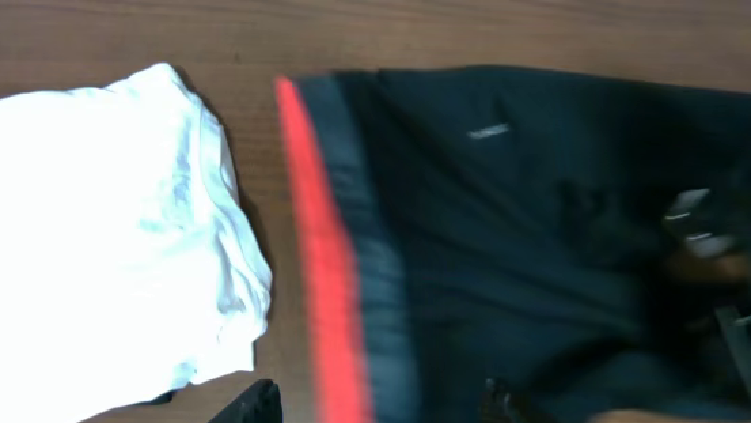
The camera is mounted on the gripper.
> Sideways distance, fingertips to the black fabric at [528, 165]?
12.7 centimeters right
> Determine if the end effector, advanced 20 centimeters along its pointing direction, would still be short of the black fabric at [528, 165]. Yes or no?
yes
> Would you say the white cloth garment at [109, 272] is left or right of the gripper?
left
